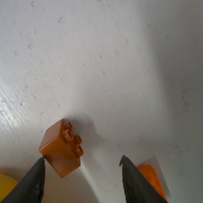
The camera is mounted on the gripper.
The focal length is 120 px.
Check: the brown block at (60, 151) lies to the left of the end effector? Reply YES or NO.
YES
